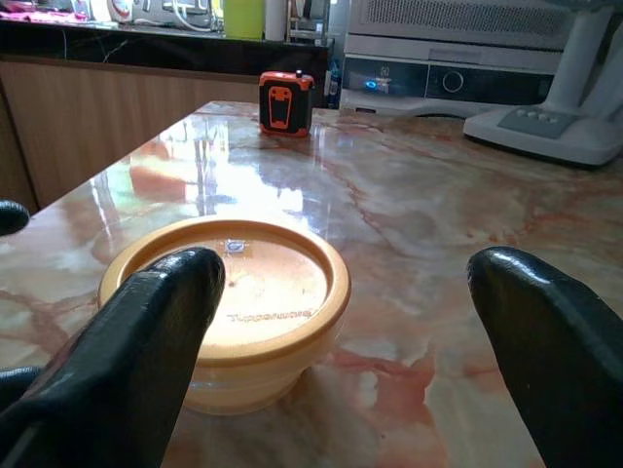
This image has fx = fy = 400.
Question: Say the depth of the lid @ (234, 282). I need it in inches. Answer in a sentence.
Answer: From the lens, the lid @ (234, 282) is about 8.3 inches away.

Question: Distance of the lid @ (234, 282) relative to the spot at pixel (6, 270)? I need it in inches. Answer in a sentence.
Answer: The 3D distance between the spot at pixel (6, 270) and the lid @ (234, 282) comes to 7.9 inches.

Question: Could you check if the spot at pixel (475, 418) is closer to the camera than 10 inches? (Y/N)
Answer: Y

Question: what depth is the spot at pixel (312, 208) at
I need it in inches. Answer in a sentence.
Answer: From the viewpoint of this photo, the spot at pixel (312, 208) is 16.3 inches away.

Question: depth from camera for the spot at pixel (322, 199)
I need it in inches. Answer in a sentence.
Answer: Looking through the camera, the spot at pixel (322, 199) is about 17.1 inches away.

